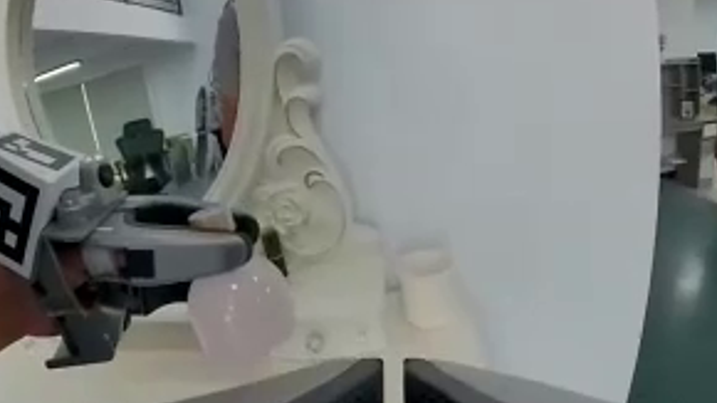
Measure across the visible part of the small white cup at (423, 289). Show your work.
True span ~ 9.1 cm
Endpoints: (400, 294), (458, 283)
Span in pixels = sqrt((458 - 400)**2 + (294 - 283)**2) = 59 px
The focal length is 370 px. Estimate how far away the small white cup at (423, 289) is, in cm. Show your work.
Depth = focal length * true span / span in pixels = 370 * 9.1 / 59 = 57.1 cm
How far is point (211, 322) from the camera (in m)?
0.236
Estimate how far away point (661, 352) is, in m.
1.244
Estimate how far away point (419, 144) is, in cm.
57.1
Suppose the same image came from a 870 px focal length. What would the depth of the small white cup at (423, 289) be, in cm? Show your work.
Depth = focal length * true span / span in pixels = 870 * 9.1 / 59 = 134.2 cm
